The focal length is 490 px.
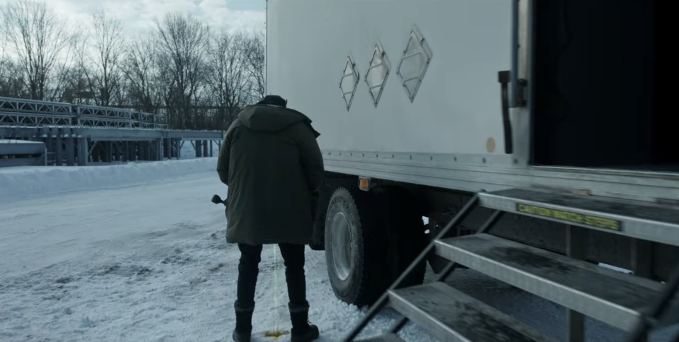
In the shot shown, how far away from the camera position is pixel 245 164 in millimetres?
3412

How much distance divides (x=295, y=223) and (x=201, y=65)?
4330cm

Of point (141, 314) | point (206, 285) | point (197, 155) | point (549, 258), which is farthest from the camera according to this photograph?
point (197, 155)

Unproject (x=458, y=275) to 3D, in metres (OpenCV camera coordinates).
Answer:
(1.26, 1.10, 5.19)

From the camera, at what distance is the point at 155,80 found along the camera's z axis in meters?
43.2

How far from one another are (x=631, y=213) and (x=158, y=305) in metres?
3.87

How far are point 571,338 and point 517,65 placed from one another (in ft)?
4.17

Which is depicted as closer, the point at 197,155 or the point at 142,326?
the point at 142,326

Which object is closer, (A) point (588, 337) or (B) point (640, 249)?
(B) point (640, 249)

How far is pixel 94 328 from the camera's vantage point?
383cm

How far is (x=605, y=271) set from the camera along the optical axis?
1764mm

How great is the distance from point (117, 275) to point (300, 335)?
2.77 meters

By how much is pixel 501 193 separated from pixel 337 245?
2.58 metres

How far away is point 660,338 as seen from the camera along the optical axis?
3.53 meters

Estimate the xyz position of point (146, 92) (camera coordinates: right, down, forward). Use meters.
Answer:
(-16.81, -6.88, 42.78)

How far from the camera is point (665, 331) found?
11.9 feet

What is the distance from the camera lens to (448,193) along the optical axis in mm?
3338

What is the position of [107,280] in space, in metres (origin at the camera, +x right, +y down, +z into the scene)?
(-2.42, 1.14, 5.12)

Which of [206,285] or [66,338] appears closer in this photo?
[66,338]

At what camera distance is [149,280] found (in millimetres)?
5125

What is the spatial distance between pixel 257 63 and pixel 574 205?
138 ft

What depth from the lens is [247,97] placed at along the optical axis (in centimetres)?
4362

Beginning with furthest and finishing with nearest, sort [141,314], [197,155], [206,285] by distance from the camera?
[197,155] > [206,285] > [141,314]
